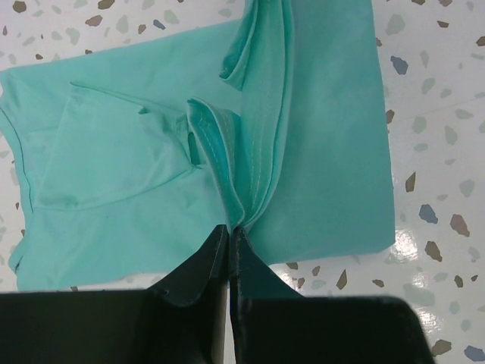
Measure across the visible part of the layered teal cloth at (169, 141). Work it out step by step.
Real span: about 39.3 cm
Edge pixels: (15, 160), (383, 117)
Span in the image = sqrt((383 - 15)^2 + (160 - 117)^2) = 371 px
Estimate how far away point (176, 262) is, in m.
0.29
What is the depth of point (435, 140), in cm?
25.6
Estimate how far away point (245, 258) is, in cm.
9.9
